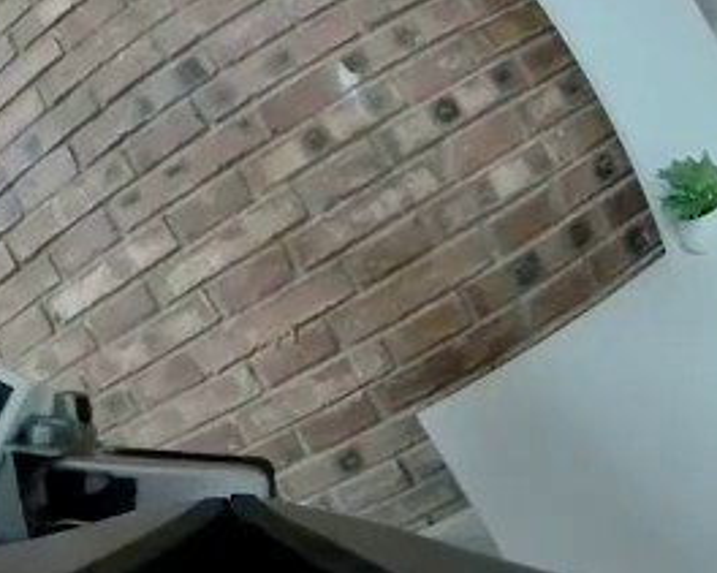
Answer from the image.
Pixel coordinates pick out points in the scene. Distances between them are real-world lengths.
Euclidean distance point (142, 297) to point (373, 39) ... 0.479 m
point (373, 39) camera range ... 0.524 m
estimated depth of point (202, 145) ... 0.503 m
